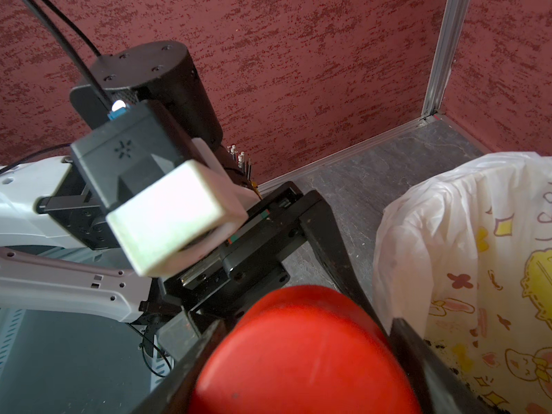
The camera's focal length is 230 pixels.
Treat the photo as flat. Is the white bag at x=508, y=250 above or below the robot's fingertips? Above
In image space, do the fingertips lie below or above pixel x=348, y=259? Below
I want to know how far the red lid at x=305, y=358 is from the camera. About 2.4 inches
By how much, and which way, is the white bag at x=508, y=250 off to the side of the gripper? 7.5 inches right
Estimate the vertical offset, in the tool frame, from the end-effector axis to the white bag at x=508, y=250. 1.9 inches down
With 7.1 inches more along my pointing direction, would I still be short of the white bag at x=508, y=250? Nope
